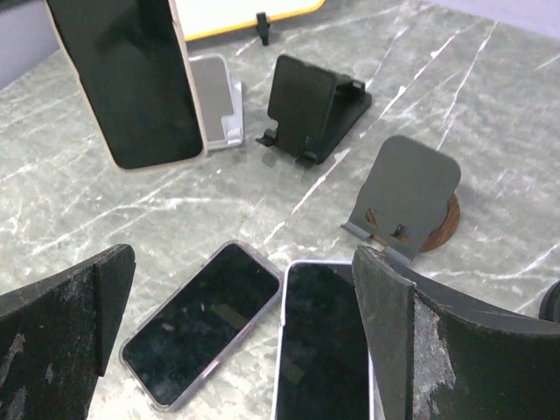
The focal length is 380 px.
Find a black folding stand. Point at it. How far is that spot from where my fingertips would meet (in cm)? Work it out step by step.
Where the fingertips would meet: at (242, 256), depth ≈ 14.9 cm
Black folding stand: at (320, 101), depth ≈ 36.1 cm
Ahead = object depth - fingertip depth = 36.1 - 14.9 = 21.2 cm
Right of the fingertips ≈ 6.6 cm
Down from the fingertips ≈ -12.1 cm
Total distance = sqrt(ahead^2 + right^2 + down^2) = sqrt(21.2^2 + 6.6^2 + (-12.1)^2) = 25.3 cm
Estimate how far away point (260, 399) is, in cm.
30.5
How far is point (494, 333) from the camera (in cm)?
6.1
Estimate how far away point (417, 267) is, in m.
0.338
